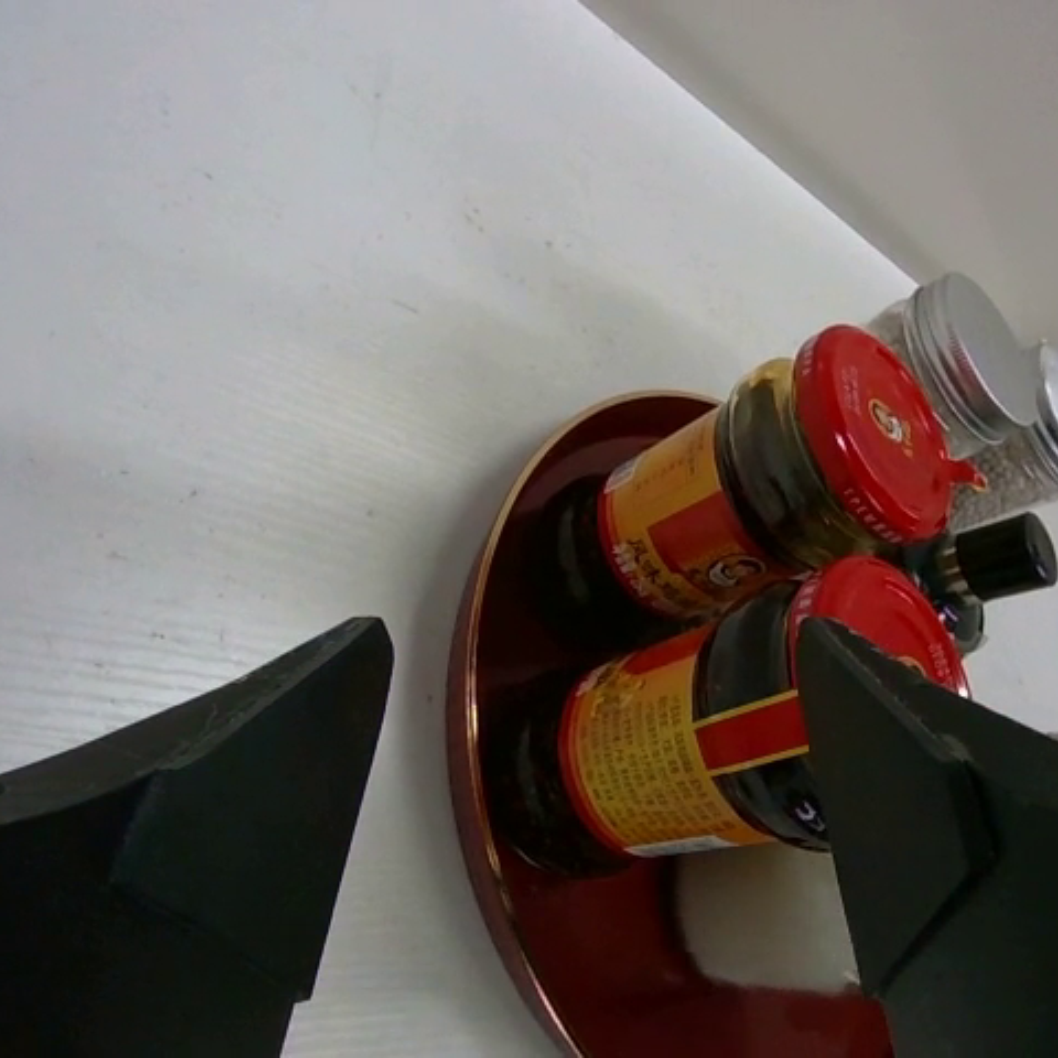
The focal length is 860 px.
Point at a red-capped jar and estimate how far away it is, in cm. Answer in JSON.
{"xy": [821, 463], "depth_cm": 22.3}
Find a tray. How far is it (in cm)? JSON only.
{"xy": [596, 959], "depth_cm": 27.5}
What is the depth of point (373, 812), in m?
0.246
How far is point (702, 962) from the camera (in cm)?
30.6
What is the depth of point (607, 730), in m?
0.227
